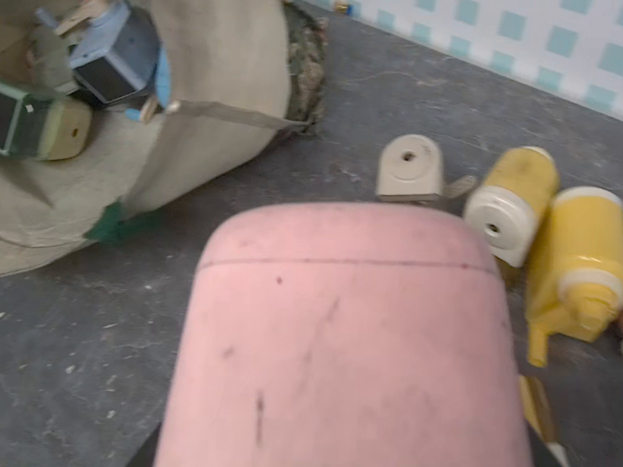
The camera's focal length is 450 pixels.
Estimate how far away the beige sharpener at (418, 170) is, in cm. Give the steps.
Physical span ≈ 5.0 cm
Opposite edges: (377, 165), (443, 173)
Span in pixels = √((443 − 377)² + (173 − 165)²) = 66 px
Distance from the camera = focal length × physical span ÷ span in pixels = 450 × 5.0 ÷ 66 = 34.1 cm
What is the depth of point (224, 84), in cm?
32.3
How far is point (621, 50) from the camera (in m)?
0.493
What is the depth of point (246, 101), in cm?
34.6
